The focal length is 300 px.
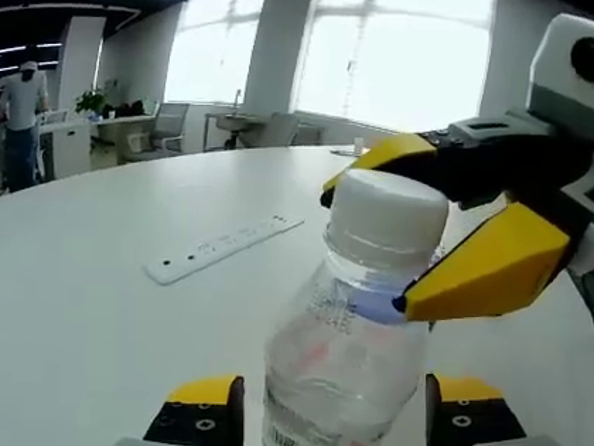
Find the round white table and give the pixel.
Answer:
(30, 334)

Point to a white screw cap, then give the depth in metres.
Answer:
(389, 213), 0.065 metres

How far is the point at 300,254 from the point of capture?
413 mm

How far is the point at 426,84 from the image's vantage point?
2155 mm

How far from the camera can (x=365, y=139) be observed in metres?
2.542

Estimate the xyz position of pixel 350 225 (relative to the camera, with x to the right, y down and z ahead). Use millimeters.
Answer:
(13, 1, 72)

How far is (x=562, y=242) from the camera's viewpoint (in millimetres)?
58

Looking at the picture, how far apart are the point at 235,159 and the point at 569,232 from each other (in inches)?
38.99

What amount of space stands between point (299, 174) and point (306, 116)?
214.2 cm

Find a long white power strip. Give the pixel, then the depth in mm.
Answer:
(222, 247), 402 mm

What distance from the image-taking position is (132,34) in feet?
13.779

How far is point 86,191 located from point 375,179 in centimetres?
68.0

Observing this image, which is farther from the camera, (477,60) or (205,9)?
(205,9)

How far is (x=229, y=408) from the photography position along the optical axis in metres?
0.080

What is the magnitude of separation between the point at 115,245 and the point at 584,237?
0.458m

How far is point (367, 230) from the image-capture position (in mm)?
68

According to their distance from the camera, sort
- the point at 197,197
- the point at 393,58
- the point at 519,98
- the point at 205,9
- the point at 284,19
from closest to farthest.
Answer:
the point at 197,197, the point at 519,98, the point at 393,58, the point at 284,19, the point at 205,9

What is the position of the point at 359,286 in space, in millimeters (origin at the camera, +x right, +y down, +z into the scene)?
(17, 17, 76)

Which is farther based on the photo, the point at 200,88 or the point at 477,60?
the point at 200,88

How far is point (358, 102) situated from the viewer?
100.12 inches
